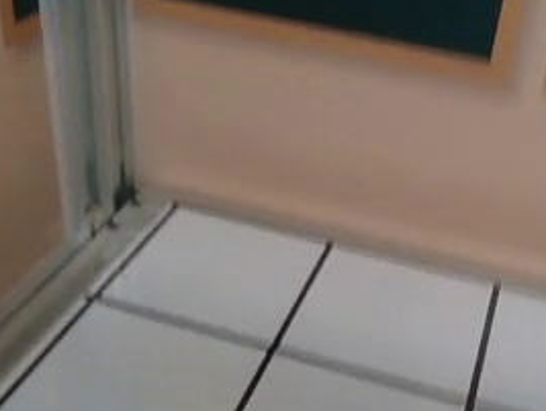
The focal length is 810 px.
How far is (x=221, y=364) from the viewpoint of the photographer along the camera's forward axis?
0.39m

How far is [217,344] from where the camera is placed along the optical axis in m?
0.40

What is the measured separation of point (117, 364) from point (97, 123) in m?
0.19

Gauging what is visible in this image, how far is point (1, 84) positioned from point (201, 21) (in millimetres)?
119

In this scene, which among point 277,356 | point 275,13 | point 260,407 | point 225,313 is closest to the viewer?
point 260,407

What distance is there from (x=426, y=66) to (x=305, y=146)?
94 millimetres

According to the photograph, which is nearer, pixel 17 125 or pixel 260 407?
pixel 260 407

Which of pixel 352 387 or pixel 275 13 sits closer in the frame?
pixel 352 387

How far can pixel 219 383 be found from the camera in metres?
0.38

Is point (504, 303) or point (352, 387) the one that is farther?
point (504, 303)

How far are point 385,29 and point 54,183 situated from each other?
9.04 inches

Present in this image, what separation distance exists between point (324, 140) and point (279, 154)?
0.03 m

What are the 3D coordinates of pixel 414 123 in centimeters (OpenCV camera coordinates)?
(8.3, -4.7, 47.1)

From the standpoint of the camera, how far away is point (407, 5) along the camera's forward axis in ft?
1.44

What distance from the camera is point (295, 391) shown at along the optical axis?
0.38m

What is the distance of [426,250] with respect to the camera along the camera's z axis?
49.2cm

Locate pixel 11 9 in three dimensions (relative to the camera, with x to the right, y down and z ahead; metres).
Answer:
(-0.140, -0.105, 0.452)

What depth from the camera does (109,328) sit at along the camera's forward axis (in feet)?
1.35

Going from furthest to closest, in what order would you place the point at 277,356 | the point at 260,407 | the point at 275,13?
the point at 275,13 > the point at 277,356 > the point at 260,407

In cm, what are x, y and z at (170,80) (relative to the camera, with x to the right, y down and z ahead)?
(-6.3, -7.8, 51.8)

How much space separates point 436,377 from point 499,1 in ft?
0.65

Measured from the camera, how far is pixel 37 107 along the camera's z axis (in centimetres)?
49.3

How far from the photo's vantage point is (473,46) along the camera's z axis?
0.44 meters
